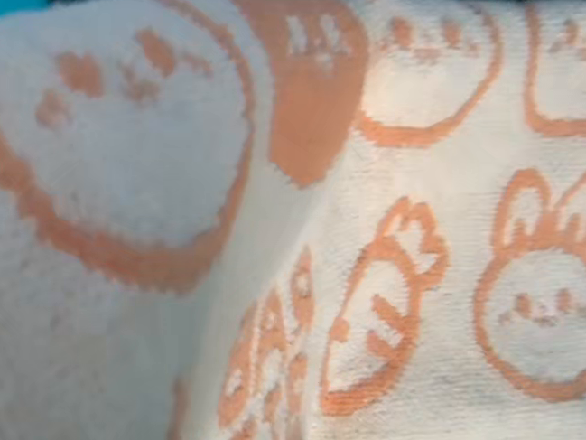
Input: How far is the spot at pixel (378, 66) from where the picture was taken in m?
Output: Its depth is about 0.180 m.
Input: Find the distance between the spot at pixel (389, 436) and the spot at pixel (554, 417). (Unit: m)
Output: Around 0.049 m, point to point.
Input: Tell me how far into the scene the spot at pixel (433, 264) sits, measured from the camera. (Unit: m)
Output: Looks like 0.209 m.
Input: Estimate, in the real 3D scene, the distance from the spot at pixel (299, 360) to the spot at pixel (533, 229). (Unit: m)
Output: Best guess: 0.082 m.
Input: Give the range difference of the spot at pixel (554, 417) relative to the spot at pixel (299, 360). (Unit: m)
Output: by 0.039 m
Input: Guess how far the spot at pixel (389, 436) is from the lens. (Unit: m)
Output: Looks like 0.213 m.
